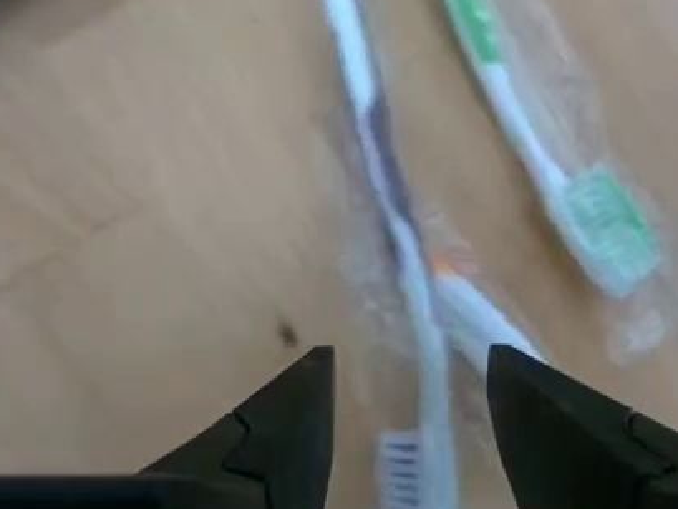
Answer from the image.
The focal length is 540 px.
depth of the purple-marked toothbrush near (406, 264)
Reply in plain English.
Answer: Measured from the camera, the purple-marked toothbrush near (406, 264) is 5.1 inches away.
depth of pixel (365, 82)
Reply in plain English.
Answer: Measured from the camera, pixel (365, 82) is 5.3 inches away.
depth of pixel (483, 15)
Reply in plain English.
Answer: Measured from the camera, pixel (483, 15) is 5.5 inches away.
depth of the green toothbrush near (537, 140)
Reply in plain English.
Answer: Measured from the camera, the green toothbrush near (537, 140) is 5.4 inches away.
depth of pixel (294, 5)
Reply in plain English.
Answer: Measured from the camera, pixel (294, 5) is 5.5 inches away.
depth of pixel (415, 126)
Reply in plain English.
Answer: Measured from the camera, pixel (415, 126) is 5.4 inches away.
